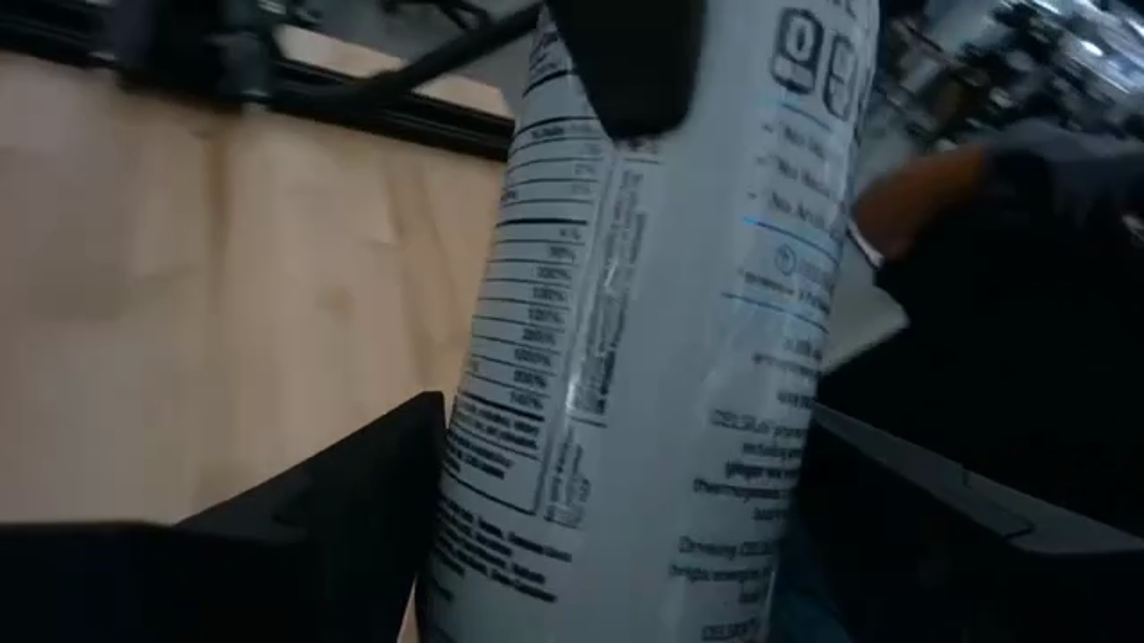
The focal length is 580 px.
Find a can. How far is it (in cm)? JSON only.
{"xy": [630, 422], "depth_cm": 7.6}
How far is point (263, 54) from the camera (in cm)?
55.1
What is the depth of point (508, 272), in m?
0.085
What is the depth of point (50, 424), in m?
0.299
